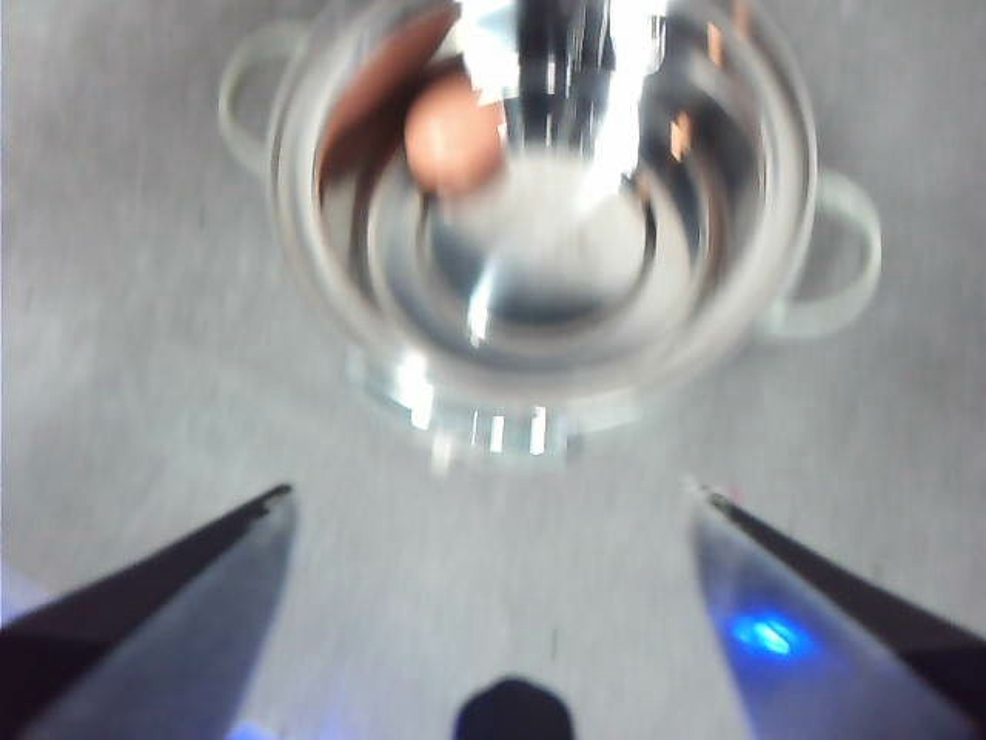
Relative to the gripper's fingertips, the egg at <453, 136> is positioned 26 mm to the left, 54 mm up and 269 mm forward.
